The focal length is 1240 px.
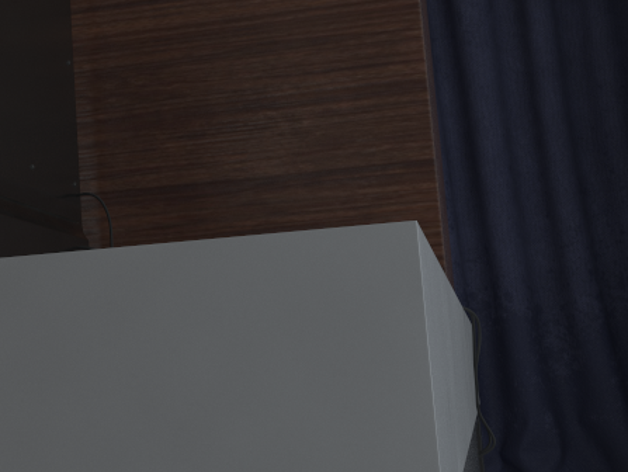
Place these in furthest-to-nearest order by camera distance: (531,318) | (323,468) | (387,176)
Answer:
(531,318) > (387,176) > (323,468)

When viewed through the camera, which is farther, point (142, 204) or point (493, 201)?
point (493, 201)

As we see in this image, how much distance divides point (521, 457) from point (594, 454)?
0.73 ft

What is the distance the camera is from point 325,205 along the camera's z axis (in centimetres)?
221

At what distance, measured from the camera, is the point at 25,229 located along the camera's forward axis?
1796 mm

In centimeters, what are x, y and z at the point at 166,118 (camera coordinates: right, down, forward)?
(-27, -22, 227)

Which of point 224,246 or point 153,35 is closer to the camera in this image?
point 224,246

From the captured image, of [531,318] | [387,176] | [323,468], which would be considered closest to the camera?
[323,468]

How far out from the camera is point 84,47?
7.56 ft

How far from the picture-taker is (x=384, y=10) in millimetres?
2233

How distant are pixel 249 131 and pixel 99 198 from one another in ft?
1.08

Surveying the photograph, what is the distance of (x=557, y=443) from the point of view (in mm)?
3725

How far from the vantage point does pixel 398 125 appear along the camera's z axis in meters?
2.21

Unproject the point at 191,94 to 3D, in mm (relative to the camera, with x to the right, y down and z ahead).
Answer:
(-225, -260, 2267)

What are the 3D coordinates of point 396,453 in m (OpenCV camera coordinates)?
(0.05, 0.13, 0.75)

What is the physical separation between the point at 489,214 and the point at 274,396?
3.09m

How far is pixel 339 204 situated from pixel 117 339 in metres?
1.45

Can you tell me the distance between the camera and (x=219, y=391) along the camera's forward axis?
2.52 feet

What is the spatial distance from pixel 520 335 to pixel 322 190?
1.67 m

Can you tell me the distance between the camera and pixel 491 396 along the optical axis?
3.84m

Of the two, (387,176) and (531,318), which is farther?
(531,318)

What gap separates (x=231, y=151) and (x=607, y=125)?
6.14ft

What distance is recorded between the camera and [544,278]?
3851 mm
